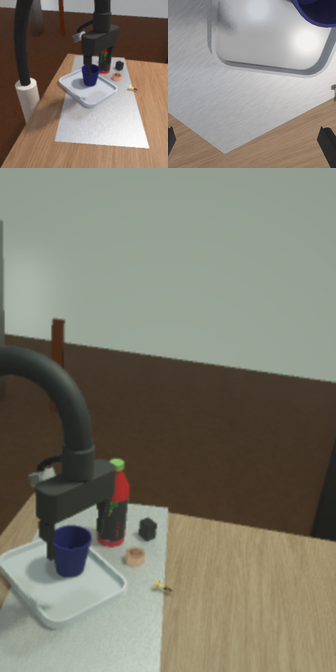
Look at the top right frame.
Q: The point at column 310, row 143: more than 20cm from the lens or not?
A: yes
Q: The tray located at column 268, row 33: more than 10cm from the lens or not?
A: yes
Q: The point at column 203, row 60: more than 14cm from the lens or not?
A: yes
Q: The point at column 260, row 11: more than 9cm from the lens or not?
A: yes
